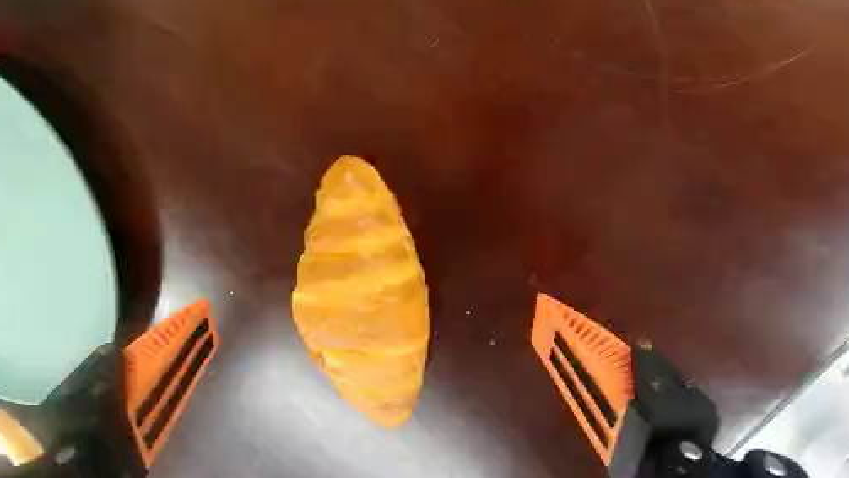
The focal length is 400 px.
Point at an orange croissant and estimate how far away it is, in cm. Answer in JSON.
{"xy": [360, 303], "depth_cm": 17.5}
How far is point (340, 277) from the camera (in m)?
0.177
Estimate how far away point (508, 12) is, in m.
0.166
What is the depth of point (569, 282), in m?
0.190
